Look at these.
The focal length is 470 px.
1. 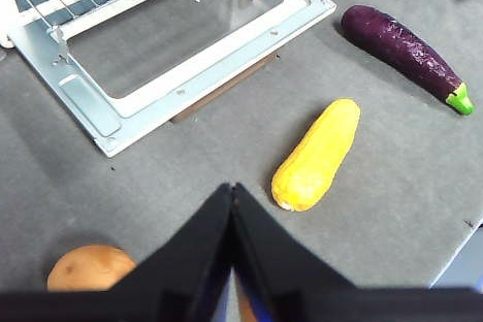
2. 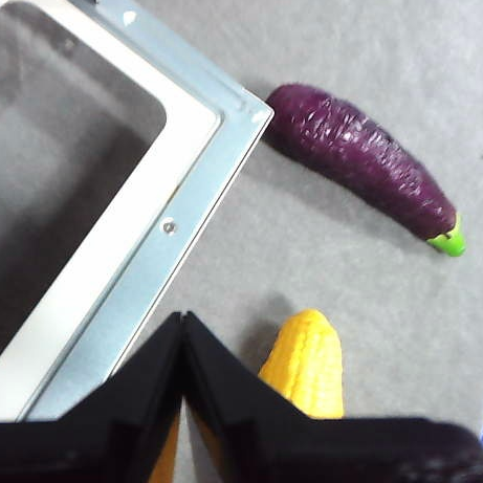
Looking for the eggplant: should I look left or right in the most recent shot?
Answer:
Right
